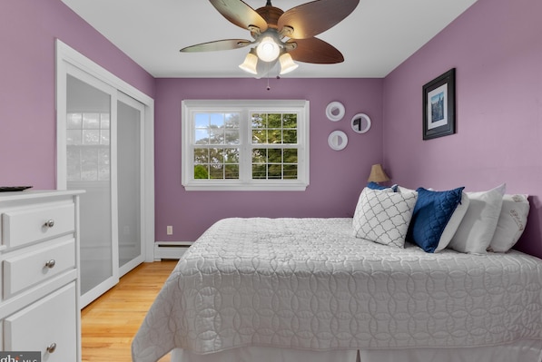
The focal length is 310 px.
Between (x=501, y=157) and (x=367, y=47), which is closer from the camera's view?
(x=501, y=157)

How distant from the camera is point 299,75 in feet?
13.1

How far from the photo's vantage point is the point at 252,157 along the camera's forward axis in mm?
4222

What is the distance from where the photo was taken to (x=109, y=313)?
102 inches

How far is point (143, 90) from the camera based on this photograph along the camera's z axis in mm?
3732

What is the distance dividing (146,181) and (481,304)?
367 cm

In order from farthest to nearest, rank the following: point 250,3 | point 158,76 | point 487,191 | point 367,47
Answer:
point 158,76 > point 367,47 > point 250,3 > point 487,191

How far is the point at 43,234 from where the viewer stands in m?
1.38

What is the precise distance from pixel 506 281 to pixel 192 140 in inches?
142

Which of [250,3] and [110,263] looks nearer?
[250,3]

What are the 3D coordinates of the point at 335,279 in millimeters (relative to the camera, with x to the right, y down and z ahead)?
(325, 500, 1559)

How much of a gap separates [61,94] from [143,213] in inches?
80.3

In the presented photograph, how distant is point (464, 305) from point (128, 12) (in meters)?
3.02

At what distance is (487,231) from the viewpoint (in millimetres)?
1809

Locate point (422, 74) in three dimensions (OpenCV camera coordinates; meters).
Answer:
(1.55, -1.08, 3.14)

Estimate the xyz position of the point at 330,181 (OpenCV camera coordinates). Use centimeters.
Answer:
(79, 1, 414)

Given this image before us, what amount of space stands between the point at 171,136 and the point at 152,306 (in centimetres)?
296

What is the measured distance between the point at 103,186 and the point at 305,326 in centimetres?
243

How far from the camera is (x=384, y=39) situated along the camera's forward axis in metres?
2.96

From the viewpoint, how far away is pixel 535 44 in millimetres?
1809

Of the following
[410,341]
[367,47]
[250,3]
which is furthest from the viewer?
[367,47]

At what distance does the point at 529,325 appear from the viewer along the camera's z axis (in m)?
1.60

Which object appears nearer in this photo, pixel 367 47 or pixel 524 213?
pixel 524 213
